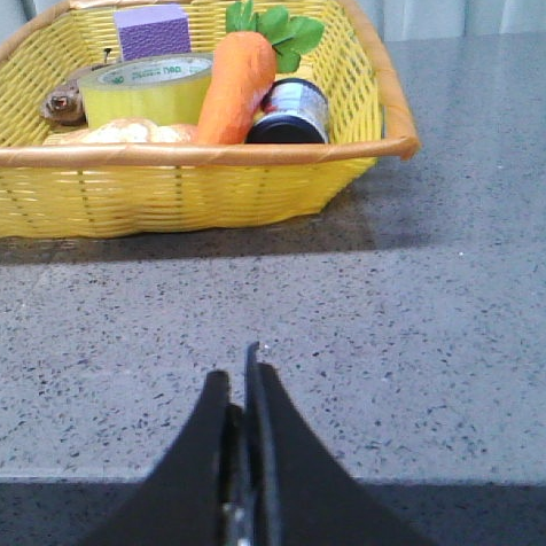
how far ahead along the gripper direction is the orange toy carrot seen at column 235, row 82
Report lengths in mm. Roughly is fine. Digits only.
229

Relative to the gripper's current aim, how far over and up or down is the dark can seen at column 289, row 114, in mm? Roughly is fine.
right by 27, up by 36

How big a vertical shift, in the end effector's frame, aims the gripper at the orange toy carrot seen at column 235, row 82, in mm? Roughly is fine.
up by 52

